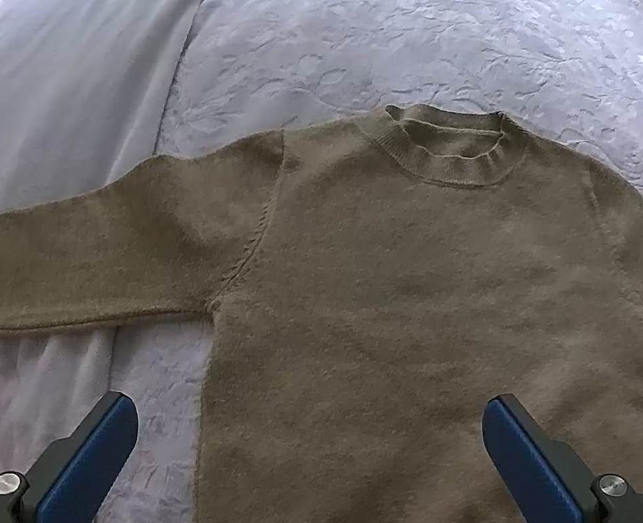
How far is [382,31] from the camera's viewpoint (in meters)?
0.444

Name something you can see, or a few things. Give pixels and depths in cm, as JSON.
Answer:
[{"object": "olive-brown knit sweater", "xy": [405, 327], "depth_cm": 31.2}, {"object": "lavender bedspread", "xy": [405, 18], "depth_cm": 45.5}, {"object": "pale blue sheet", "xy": [49, 85], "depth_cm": 38.8}]

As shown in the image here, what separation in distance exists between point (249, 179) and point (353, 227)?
10.6 centimetres

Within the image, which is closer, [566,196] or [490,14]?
[566,196]

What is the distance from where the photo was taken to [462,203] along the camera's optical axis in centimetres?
35.8

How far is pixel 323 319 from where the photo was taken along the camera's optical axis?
1.027ft

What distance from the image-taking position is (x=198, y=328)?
317 mm

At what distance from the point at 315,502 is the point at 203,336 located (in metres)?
0.154

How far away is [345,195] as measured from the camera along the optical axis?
14.01 inches

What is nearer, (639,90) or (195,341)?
(195,341)

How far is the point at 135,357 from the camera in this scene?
0.305 m

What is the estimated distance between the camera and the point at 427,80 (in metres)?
0.415

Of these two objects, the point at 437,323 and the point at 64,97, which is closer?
the point at 437,323

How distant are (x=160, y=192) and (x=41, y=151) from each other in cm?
15.9

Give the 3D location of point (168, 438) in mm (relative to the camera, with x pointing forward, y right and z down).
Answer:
(278, -116, 133)

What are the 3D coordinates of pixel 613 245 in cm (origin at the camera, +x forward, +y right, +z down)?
(34.5, 29.6, -1.9)

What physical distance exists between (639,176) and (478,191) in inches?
9.24

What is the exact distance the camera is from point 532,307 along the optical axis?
319 mm
